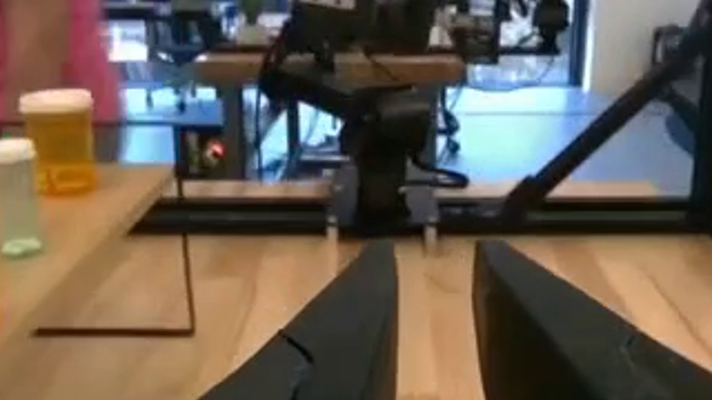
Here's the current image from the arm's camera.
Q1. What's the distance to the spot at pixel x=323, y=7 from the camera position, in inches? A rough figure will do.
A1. About 24 in.

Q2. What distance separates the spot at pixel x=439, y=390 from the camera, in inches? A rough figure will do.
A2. About 21 in.

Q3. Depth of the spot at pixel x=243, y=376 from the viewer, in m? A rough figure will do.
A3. About 0.07 m.

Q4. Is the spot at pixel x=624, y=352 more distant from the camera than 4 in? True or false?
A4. False.

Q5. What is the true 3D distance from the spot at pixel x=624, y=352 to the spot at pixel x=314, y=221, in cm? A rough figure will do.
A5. About 75 cm.

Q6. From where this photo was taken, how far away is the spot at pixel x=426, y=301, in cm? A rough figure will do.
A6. About 66 cm.

